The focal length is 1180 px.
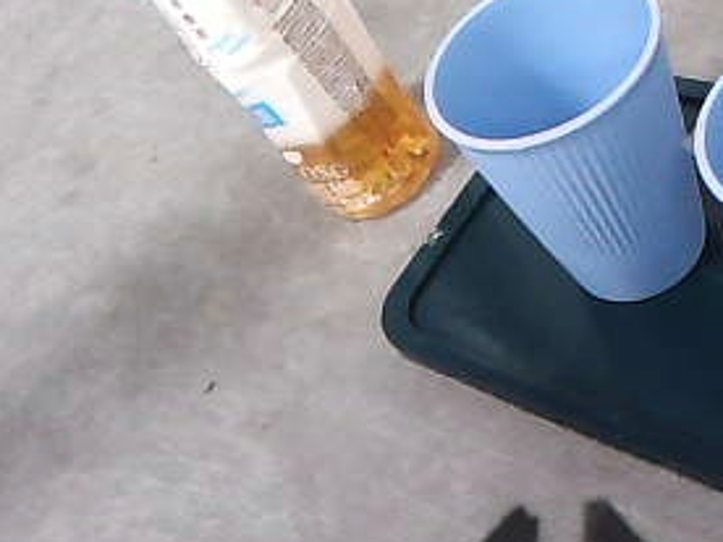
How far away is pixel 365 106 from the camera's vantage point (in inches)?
19.96

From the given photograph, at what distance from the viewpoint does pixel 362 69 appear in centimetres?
50.2

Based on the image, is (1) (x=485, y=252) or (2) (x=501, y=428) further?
(1) (x=485, y=252)

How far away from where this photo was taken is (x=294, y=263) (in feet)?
1.83

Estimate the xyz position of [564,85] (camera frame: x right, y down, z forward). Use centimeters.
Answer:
(7.3, -6.7, 42.1)

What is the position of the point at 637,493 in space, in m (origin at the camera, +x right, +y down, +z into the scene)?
(0.093, 0.076, 0.394)

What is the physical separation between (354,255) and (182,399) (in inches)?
3.86

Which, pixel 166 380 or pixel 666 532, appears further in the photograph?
pixel 166 380

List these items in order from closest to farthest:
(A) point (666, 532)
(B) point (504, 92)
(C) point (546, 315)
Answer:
(A) point (666, 532), (B) point (504, 92), (C) point (546, 315)

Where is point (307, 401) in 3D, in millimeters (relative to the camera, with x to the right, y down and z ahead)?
(-22, 54, 500)

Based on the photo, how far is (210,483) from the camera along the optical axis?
1.647ft

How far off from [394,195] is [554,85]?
0.433 ft

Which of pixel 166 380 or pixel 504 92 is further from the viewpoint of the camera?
pixel 166 380

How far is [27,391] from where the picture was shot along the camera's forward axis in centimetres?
60.0

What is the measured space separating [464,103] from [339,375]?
14.7 centimetres

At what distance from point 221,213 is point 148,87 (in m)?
0.14

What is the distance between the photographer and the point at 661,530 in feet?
1.25

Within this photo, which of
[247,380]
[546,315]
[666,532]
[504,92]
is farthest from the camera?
[247,380]

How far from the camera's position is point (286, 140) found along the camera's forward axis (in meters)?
0.51

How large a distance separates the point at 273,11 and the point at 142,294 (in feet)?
0.63

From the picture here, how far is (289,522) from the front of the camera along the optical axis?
46.8 centimetres

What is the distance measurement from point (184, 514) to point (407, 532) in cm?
10.7

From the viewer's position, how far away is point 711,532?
372mm
